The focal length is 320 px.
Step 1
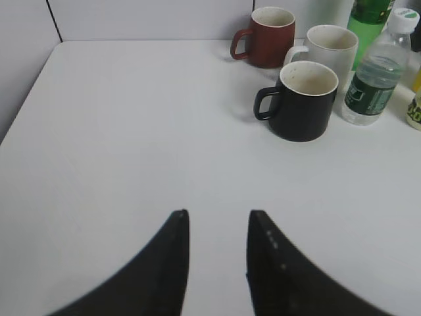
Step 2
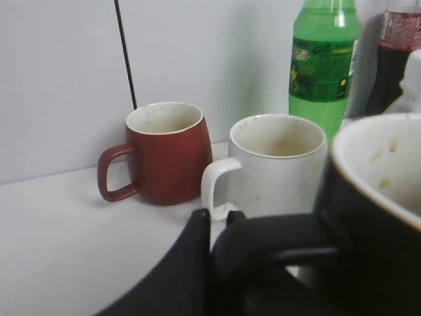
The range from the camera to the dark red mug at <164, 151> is 29.8 centimeters.
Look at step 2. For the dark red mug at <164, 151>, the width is 10.6 centimeters.
